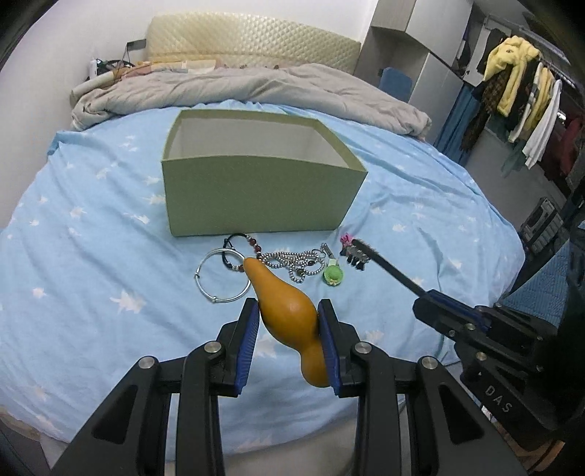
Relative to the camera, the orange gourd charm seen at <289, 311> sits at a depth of 10.8 cm.
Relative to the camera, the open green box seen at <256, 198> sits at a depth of 25.5 cm.
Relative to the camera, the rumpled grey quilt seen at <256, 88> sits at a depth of 65.6 cm.
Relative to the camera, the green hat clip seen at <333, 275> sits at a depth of 26.8 cm.
